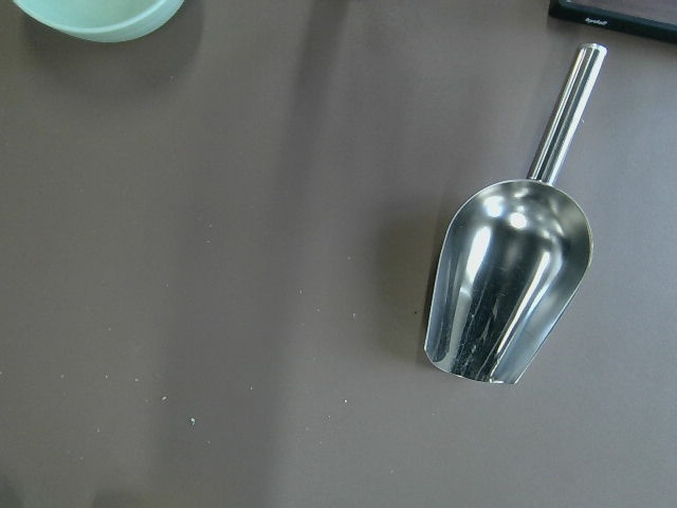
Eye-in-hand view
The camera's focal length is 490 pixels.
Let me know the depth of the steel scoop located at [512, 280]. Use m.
The camera is 0.338 m from the steel scoop located at [512, 280].

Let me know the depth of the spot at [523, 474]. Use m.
The camera is 0.360 m from the spot at [523, 474].

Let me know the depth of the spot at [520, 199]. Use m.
The camera is 0.326 m from the spot at [520, 199].

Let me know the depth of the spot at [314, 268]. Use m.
The camera is 0.363 m from the spot at [314, 268].

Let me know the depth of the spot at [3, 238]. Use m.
The camera is 0.364 m from the spot at [3, 238].

